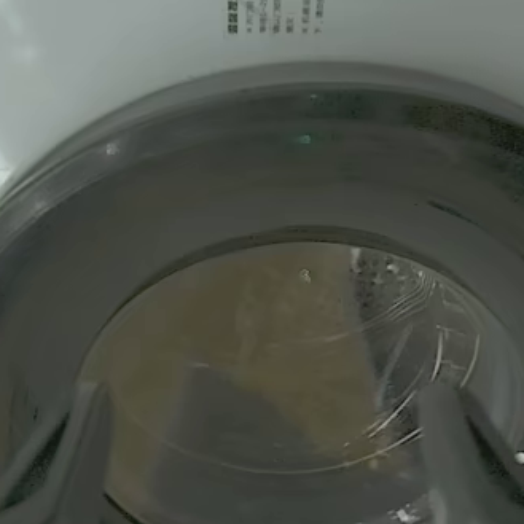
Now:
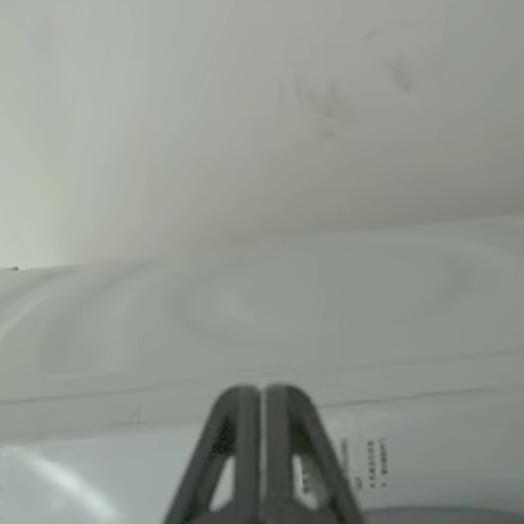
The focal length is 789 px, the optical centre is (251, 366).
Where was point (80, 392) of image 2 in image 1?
out of view
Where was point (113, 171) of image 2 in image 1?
out of view
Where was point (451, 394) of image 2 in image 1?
out of view
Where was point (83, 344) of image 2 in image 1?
out of view
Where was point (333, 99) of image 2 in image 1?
out of view
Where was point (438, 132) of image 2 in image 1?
out of view
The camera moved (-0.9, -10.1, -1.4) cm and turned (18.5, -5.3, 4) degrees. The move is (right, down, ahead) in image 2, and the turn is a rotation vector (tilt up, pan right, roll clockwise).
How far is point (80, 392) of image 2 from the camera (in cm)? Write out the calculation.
In image 1: out of view, so can't triangulate
Depth ≈ 47.4 cm
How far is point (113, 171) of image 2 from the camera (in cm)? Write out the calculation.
In image 1: out of view, so can't triangulate
Depth ≈ 96.4 cm
